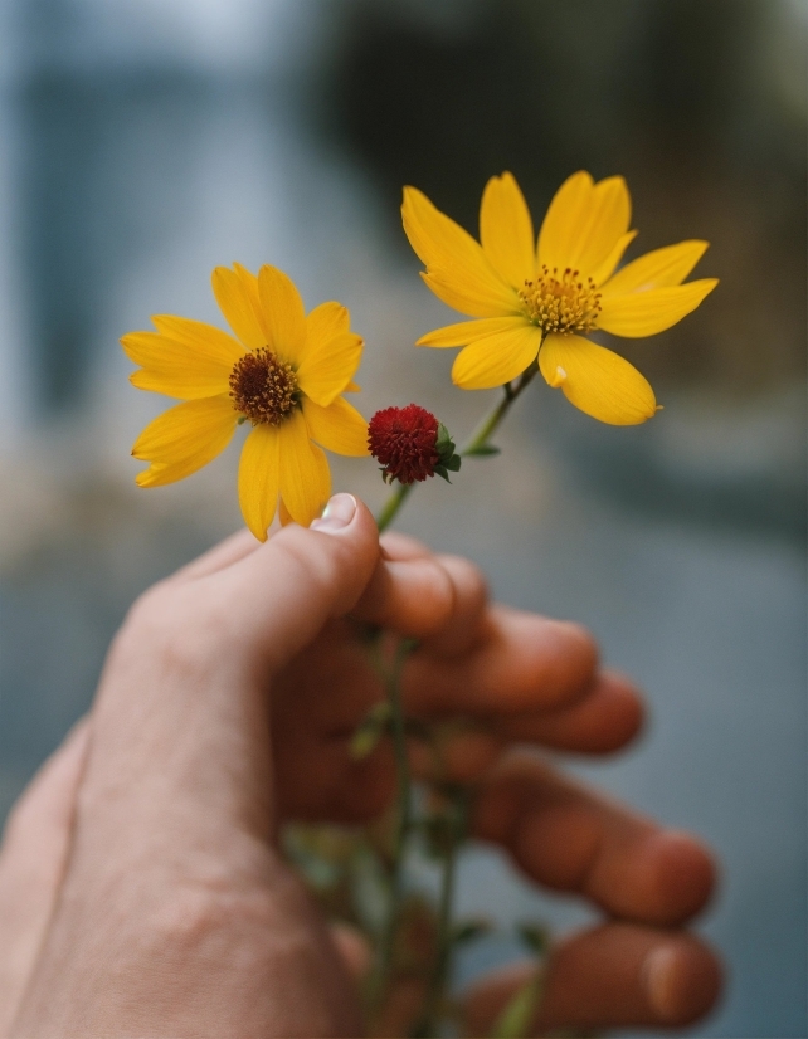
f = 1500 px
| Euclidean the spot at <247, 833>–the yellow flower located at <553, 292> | 0.120 m |
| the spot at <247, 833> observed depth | 0.293 m |
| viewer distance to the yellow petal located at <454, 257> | 0.265 m |
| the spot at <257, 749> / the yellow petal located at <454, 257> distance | 0.104 m |
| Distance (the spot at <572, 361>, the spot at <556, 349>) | 0.004 m |
